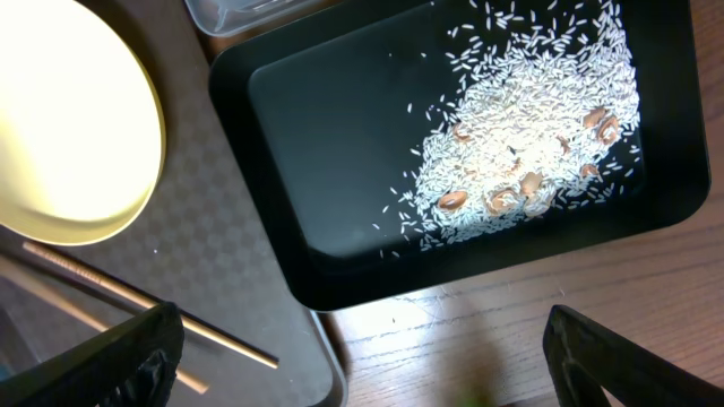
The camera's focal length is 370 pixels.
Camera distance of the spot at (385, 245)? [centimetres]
Its depth is about 28.5 cm.
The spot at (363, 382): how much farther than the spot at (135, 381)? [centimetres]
24.3 cm.
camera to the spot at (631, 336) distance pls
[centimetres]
29.0 cm or so.
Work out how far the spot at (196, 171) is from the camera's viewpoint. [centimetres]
Maybe 28.4 cm.
